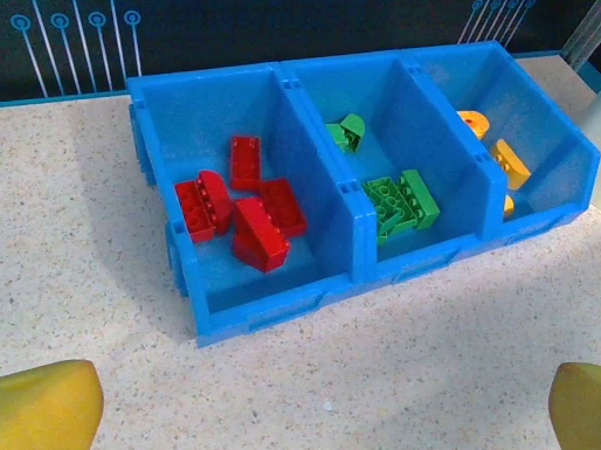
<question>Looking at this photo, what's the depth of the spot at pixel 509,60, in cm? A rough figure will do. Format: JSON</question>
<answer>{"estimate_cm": 56}</answer>
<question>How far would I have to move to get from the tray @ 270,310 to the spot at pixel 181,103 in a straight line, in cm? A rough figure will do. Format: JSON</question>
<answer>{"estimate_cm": 22}</answer>
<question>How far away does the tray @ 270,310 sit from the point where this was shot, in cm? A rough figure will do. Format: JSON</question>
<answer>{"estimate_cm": 38}</answer>
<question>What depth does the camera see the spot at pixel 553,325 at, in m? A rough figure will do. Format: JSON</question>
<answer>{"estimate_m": 0.48}</answer>
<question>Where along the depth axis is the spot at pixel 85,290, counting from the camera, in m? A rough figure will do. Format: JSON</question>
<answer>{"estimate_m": 0.42}</answer>
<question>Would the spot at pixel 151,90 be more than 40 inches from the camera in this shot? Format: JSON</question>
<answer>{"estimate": false}</answer>
